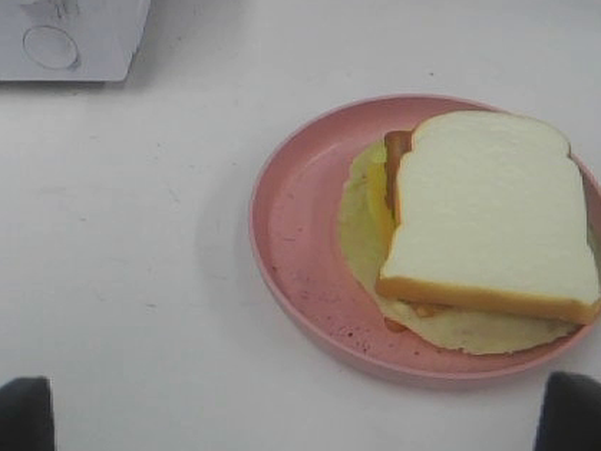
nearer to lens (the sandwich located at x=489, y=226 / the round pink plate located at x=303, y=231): the sandwich
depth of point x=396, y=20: 0.589 m
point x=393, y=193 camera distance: 0.410 m
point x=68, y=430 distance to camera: 0.368 m
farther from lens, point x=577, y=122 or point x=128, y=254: point x=577, y=122
